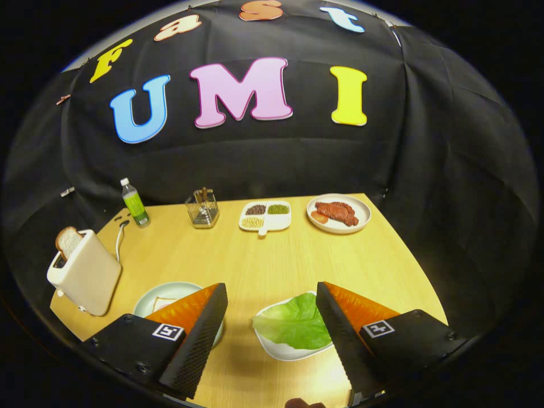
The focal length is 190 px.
### How far away from the viewer does the white tray at column 276, row 348 sit?
The camera is 8.6 inches from the white tray at column 276, row 348.

### What distance separates the green lettuce leaf at column 293, row 326 from the camera?
Maybe 10.1 inches.

### Assess if point column 134, row 152 is at a larger distance from the camera than the wooden table at column 268, row 255. Answer yes or no.
yes

### How far back from the lens is the pale round plate at column 164, row 294?
About 12.2 inches.

### How far from the camera would you say the green bottle at column 135, row 202 is?
It's roughly 21.5 inches from the lens.

### How far do you reckon the pale round plate at column 164, row 294 is from the green lettuce leaf at column 293, row 326?
About 11.1 inches.

### Quick one: point column 131, row 280 nearer the lens than point column 126, row 154? Answer yes or no.
yes

### Guess how far point column 192, row 334 is from the lens.
2.5 inches or so.

